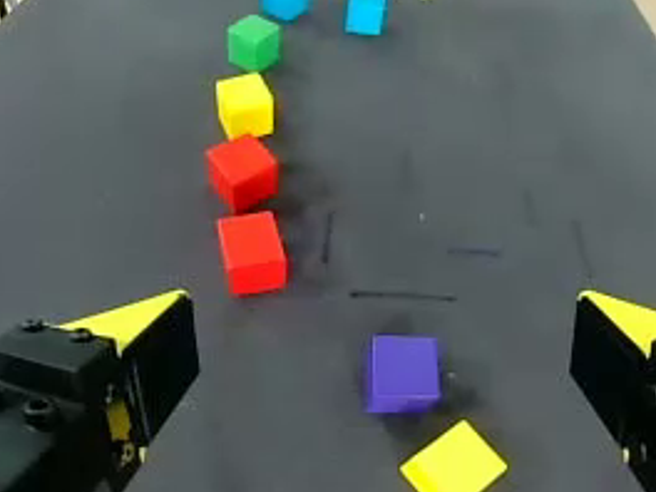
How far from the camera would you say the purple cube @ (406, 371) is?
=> 23.1 centimetres
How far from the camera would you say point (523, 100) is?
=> 38.9 centimetres
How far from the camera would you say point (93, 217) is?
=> 29.9 centimetres
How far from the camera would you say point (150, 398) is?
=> 9.5 centimetres
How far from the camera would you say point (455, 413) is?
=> 25.1 centimetres
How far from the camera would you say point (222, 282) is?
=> 28.5 centimetres
